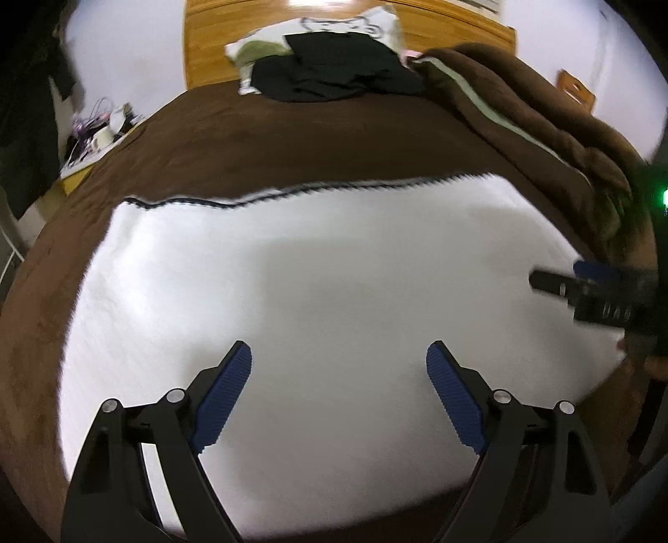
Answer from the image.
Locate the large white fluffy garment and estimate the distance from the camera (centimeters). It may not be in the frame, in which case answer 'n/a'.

<317, 293>, 18.3 cm

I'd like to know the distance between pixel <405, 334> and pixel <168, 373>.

15.8 cm

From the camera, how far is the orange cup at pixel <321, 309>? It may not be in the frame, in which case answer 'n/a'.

n/a

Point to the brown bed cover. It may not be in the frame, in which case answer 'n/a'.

<292, 142>

